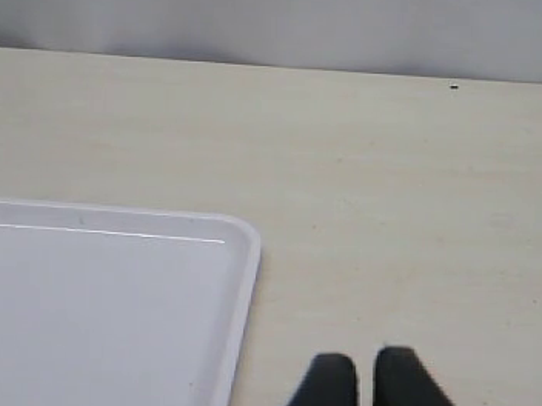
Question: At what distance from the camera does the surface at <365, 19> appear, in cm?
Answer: 63.2

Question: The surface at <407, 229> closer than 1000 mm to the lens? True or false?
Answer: true

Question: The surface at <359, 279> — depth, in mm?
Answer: 433

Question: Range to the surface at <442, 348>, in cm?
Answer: 38.6

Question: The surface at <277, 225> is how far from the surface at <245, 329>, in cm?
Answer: 9.6

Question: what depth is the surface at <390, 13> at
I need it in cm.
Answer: 62.6

